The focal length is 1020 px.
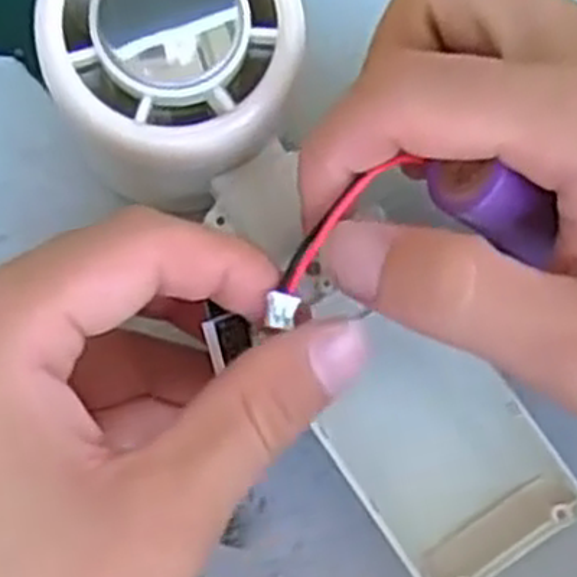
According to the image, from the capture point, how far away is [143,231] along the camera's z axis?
188 mm

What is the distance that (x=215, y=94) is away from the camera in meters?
0.219

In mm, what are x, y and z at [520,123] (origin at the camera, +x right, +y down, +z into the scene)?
(42, -29, 185)

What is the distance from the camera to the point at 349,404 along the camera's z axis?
23.5 cm

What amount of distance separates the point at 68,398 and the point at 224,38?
0.284ft

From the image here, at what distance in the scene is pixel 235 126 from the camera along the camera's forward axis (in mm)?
219

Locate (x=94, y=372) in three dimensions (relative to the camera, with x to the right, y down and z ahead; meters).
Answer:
(-0.042, 0.018, 0.220)

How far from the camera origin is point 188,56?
21.8cm

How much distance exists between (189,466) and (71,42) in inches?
3.73

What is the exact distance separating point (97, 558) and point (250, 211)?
94 mm

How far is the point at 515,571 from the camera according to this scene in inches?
9.43

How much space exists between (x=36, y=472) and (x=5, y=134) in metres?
0.130

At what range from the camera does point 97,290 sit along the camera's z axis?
181 mm

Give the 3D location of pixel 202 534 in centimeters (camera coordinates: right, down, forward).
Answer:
(-1.5, 4.4, 17.9)

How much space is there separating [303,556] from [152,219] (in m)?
0.098

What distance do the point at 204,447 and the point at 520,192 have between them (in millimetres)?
77

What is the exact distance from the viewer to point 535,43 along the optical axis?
0.203 m

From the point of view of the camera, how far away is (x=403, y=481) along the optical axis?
23.5 centimetres
